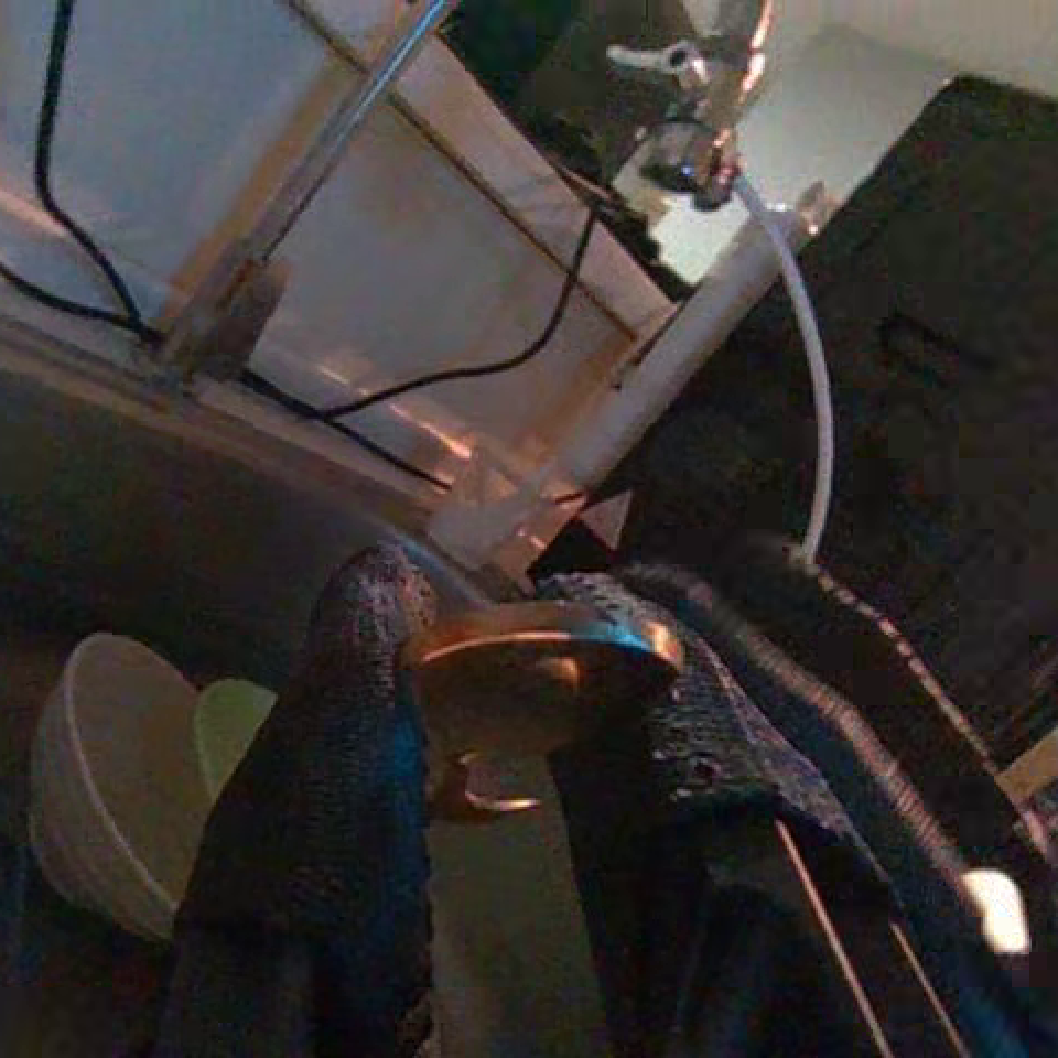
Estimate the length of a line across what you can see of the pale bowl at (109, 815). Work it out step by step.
True size: about 12.5 cm
Edges: (84, 904), (156, 654)
Apparent size = sqrt((156 - 84)^2 + (904 - 654)^2) = 260 px
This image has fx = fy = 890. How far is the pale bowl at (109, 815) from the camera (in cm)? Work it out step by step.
Depth = focal length * true size / apparent size = 890 * 12.5 / 260 = 42.8 cm
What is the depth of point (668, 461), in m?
0.61
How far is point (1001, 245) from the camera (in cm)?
48.6
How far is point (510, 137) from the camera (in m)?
0.53
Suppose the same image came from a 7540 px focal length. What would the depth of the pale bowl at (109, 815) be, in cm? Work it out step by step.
Depth = focal length * true size / apparent size = 7540 * 12.5 / 260 = 362.5 cm
